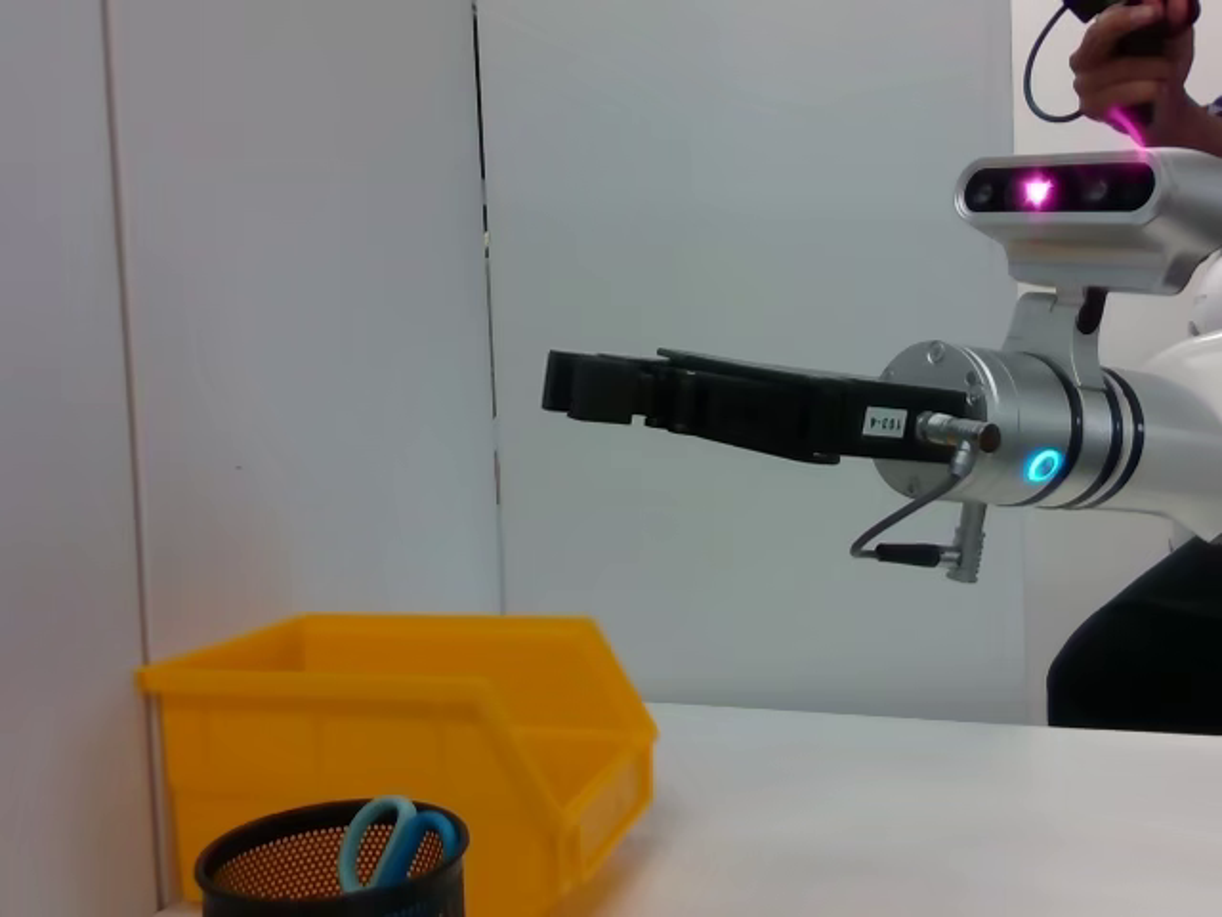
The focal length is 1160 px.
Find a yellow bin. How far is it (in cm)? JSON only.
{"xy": [506, 721], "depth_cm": 50.2}
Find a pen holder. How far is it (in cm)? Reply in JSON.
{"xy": [273, 868], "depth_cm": 39.0}
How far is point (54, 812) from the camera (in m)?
0.513
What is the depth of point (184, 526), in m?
0.596
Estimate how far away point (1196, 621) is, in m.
1.179
